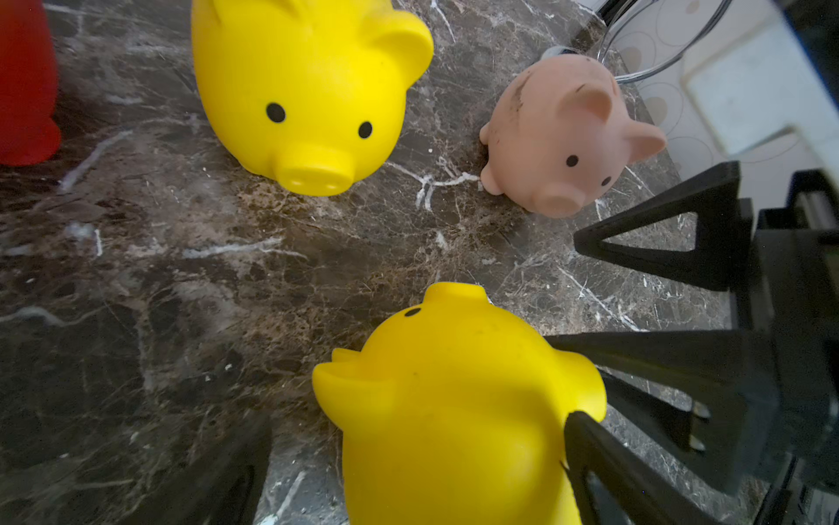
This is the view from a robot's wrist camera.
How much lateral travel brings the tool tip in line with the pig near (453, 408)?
Maybe 1.1 centimetres to the right.
